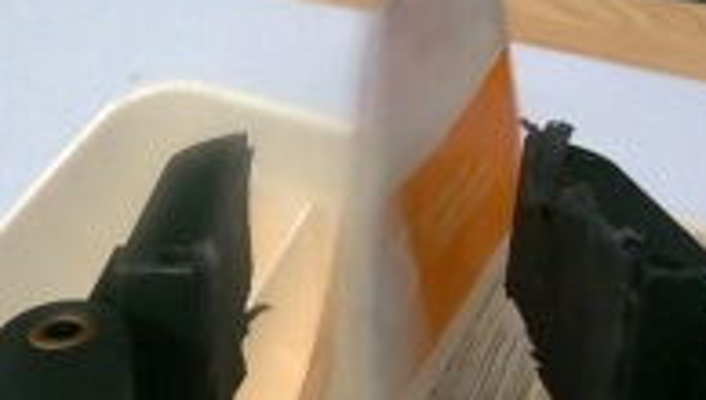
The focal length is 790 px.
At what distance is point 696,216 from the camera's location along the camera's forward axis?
1.011 ft

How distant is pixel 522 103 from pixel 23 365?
31.5 centimetres

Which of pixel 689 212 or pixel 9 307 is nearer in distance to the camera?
pixel 9 307

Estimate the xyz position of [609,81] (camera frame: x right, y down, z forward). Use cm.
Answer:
(11.4, -5.3, 35.9)

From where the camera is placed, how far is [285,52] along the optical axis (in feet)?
1.31

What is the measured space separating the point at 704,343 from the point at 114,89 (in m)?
0.36

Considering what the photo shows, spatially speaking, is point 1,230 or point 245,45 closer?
point 1,230

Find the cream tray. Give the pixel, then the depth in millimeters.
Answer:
(27, 223), 231 millimeters

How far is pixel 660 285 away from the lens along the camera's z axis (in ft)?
0.24

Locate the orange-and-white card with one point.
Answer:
(434, 183)

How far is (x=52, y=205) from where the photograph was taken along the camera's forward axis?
0.24 meters

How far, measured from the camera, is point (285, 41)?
404 millimetres

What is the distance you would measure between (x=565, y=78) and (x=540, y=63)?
15 millimetres

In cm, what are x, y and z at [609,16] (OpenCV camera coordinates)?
(13.3, -9.6, 41.5)

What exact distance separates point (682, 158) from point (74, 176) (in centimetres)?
23.5

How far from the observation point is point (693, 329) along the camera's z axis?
76 mm

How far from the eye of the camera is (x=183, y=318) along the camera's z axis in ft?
0.24

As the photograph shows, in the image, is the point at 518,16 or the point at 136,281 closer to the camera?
the point at 136,281

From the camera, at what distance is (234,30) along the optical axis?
1.358 ft
